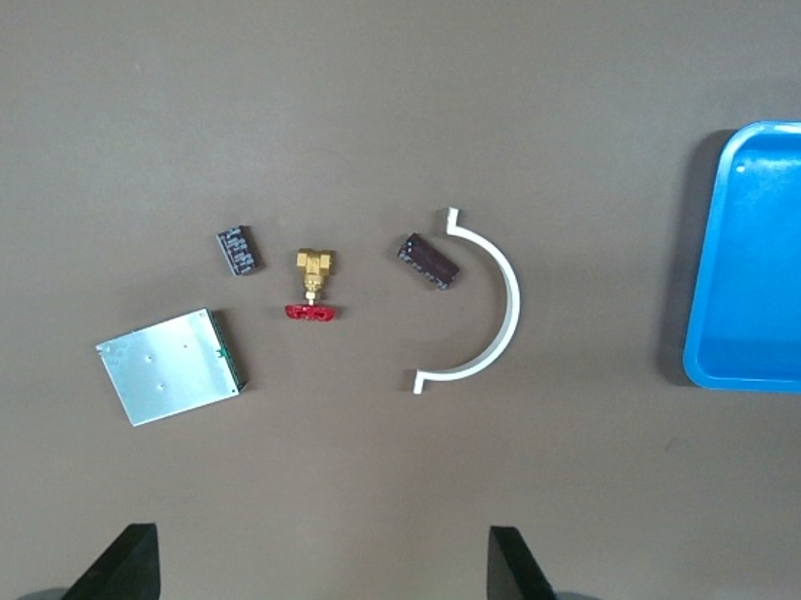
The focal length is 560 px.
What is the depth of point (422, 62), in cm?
54.6
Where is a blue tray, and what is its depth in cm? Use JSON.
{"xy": [752, 315], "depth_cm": 58.9}
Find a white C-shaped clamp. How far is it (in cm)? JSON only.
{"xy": [513, 305], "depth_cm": 57.8}
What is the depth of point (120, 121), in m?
0.573
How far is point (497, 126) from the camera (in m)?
0.557
